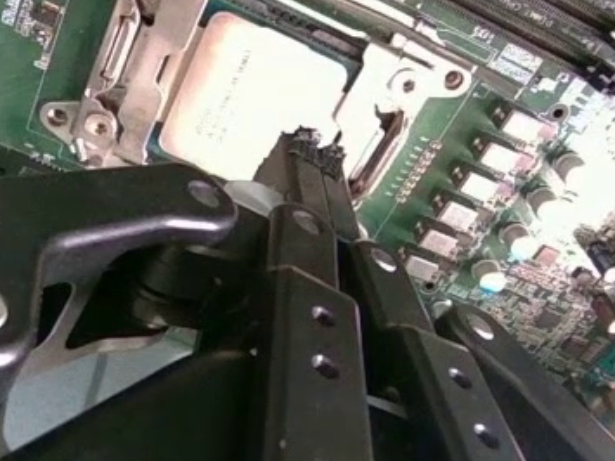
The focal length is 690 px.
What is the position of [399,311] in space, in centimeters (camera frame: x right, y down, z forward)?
(1.5, 1.3, 11.3)

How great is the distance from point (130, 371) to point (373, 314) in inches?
5.02

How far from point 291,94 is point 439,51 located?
0.133 feet

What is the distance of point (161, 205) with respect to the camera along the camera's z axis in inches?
4.07

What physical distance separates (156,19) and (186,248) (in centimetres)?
8.4

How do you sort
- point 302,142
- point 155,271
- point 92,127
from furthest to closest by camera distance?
point 92,127
point 302,142
point 155,271

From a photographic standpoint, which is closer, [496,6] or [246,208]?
[246,208]

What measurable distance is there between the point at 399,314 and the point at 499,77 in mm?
101

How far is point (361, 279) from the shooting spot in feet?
0.39

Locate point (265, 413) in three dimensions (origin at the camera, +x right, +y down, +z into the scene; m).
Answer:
(-0.005, 0.020, 0.073)

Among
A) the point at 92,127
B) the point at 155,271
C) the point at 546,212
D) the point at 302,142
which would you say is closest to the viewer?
the point at 155,271

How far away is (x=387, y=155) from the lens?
192 millimetres

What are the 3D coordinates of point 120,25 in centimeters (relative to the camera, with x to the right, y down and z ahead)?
(-4.7, -5.2, 16.8)

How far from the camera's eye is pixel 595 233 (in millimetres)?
218

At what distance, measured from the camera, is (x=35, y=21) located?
0.566ft

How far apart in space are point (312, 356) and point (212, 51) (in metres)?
0.11

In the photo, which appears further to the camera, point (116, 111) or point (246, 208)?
point (116, 111)

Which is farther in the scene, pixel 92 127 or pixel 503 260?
pixel 503 260

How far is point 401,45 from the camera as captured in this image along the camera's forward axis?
0.18 meters

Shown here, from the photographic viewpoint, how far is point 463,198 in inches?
8.00

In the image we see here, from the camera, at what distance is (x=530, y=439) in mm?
103

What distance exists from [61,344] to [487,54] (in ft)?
0.45

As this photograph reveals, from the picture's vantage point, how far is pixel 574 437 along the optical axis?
0.335 feet
